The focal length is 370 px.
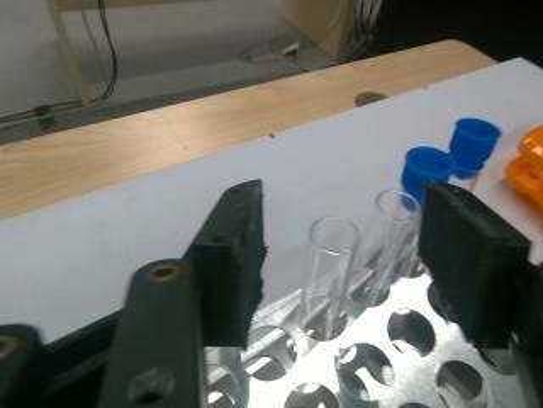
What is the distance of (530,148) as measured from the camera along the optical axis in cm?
25.9

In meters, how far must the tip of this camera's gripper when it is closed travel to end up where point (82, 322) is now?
0.16

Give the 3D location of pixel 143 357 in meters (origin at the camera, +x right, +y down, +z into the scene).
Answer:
(-0.018, 0.021, 0.053)

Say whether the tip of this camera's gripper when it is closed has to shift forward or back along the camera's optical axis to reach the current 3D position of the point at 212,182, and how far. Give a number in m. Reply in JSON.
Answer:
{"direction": "forward", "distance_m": 0.165}

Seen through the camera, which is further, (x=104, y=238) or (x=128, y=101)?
(x=128, y=101)

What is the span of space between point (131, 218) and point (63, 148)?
11.9cm

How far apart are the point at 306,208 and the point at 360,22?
1.65 metres

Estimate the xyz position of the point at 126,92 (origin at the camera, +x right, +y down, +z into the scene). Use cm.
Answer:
(-57.0, -44.1, 151.3)

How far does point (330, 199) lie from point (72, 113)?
1412 mm

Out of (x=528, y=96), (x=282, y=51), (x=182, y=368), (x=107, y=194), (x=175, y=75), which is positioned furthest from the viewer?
(x=282, y=51)

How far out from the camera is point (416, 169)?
11.0 cm

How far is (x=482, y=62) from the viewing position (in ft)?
1.61

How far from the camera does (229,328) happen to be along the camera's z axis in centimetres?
7.9

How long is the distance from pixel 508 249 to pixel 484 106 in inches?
15.04

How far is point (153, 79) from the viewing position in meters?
1.60

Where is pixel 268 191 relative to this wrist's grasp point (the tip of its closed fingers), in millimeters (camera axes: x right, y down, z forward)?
(-21, -11, 163)

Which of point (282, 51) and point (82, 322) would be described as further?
point (282, 51)

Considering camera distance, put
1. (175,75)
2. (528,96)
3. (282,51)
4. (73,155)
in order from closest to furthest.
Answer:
(73,155), (528,96), (175,75), (282,51)

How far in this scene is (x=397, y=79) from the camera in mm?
440

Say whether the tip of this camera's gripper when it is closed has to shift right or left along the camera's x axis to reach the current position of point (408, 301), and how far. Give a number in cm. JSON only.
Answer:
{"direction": "right", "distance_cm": 3.3}

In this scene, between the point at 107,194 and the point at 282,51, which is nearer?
the point at 107,194

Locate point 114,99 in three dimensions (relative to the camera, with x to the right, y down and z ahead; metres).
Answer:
(-0.601, -0.403, 1.479)

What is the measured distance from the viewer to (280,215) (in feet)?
0.85

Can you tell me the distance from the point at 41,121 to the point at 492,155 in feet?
4.83

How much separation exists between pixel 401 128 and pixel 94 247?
0.27 metres

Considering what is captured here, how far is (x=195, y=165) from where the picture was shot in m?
0.29

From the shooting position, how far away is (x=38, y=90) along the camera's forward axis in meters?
1.49
